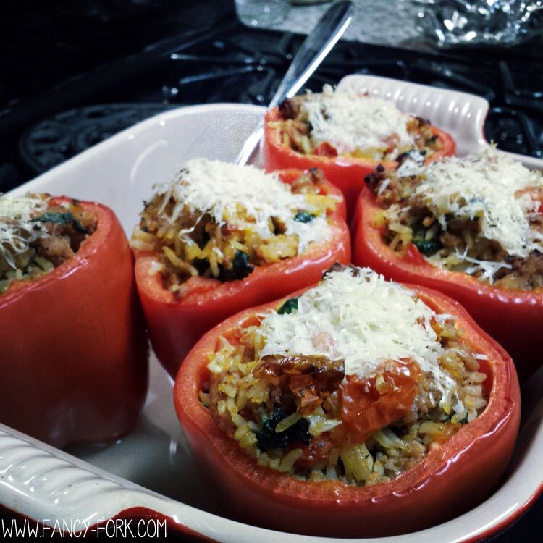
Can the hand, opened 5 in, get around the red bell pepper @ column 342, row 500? yes
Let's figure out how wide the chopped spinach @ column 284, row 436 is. 0.5 in
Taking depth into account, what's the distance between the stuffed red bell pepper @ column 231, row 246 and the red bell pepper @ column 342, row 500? 3.7 in
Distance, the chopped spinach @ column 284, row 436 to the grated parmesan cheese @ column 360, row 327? 1.4 in
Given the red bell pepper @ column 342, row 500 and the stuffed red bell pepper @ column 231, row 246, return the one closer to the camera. the red bell pepper
